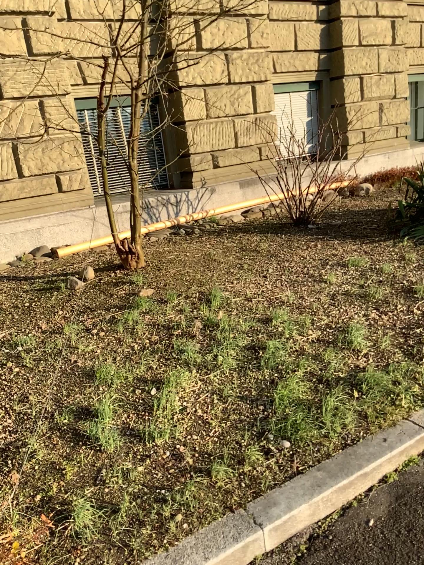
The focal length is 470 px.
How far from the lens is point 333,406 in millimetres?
2402

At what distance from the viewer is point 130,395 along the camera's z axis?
2.66 meters

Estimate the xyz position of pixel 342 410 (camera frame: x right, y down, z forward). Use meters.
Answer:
(0.66, 0.68, 2.36)

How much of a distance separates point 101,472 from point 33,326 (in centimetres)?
195

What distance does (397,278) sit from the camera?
409cm

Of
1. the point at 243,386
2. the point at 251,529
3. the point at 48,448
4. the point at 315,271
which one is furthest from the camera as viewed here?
the point at 315,271

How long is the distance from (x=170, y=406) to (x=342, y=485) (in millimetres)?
985

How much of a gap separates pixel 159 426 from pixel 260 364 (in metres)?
0.78

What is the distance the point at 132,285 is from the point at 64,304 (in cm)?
64

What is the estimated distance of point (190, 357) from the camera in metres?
3.01

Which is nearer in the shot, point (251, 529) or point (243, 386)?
point (251, 529)

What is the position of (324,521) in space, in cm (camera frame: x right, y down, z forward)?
(46, 100, 190)

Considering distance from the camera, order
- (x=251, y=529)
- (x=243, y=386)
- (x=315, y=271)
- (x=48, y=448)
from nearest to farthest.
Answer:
(x=251, y=529) < (x=48, y=448) < (x=243, y=386) < (x=315, y=271)

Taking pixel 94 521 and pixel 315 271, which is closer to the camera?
pixel 94 521

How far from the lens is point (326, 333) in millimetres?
3172

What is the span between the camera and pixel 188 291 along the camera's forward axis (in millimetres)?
4102

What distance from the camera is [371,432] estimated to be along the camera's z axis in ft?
7.34

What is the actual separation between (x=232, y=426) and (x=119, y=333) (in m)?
1.32

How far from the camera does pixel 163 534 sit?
1769 mm

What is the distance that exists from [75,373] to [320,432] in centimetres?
154

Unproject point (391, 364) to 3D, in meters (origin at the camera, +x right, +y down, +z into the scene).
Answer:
(1.05, 0.51, 2.73)

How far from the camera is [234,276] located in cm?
445

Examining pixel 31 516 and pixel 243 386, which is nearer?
pixel 31 516
